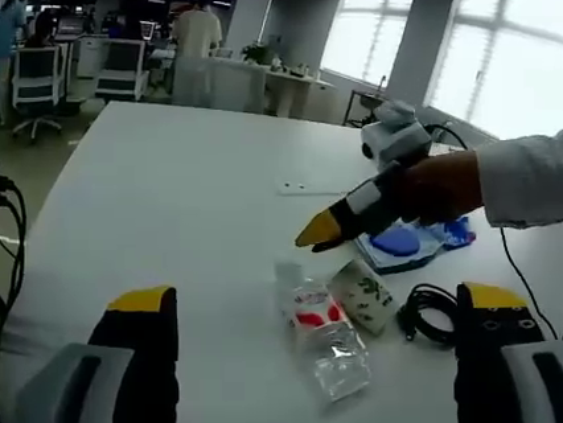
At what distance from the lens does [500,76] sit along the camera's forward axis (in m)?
1.787

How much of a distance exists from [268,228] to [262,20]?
6.105 meters

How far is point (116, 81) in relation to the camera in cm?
199.1

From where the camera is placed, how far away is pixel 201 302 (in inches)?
11.88

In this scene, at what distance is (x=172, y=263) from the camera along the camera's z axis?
0.339 m

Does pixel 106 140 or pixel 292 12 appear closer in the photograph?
pixel 106 140

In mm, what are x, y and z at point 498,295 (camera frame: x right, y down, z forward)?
(82, 37, 81)

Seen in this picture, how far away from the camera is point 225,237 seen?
0.410m

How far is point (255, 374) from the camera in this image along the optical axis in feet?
0.787

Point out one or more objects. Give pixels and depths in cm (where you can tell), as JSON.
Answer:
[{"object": "blue pack", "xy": [414, 242], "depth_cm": 48.2}, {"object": "black cable", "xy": [426, 313]}, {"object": "white table", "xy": [176, 185], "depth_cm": 49.5}, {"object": "small white packet", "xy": [365, 296], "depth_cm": 29.4}, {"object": "clear plastic bottle", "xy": [319, 332]}]

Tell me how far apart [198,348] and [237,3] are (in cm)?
617.7

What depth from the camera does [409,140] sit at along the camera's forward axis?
26.9 centimetres

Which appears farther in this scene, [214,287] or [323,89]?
[323,89]

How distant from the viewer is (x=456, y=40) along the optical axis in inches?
83.87

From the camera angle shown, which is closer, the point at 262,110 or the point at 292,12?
the point at 262,110

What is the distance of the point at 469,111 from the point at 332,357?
9.458 feet

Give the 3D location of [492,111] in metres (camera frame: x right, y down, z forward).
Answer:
(1.988, -0.883, 1.953)

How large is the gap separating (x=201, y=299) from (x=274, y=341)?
0.310 ft
